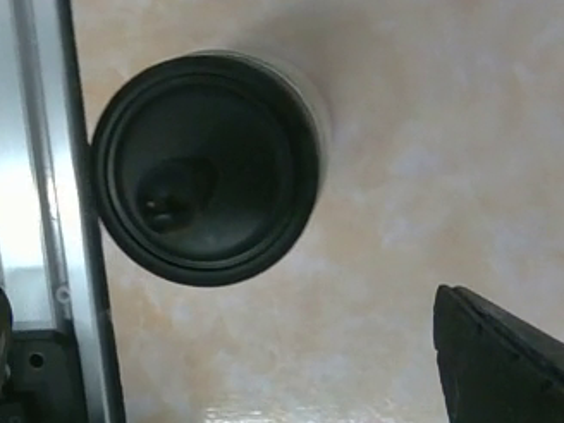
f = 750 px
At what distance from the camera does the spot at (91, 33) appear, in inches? 11.7 in
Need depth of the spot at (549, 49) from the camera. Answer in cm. 28.5 cm
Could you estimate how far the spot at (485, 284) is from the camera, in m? 0.304 m
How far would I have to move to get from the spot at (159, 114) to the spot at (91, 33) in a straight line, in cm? 12.7 cm
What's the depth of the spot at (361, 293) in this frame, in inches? 12.2 in
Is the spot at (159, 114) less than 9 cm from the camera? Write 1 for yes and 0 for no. 0
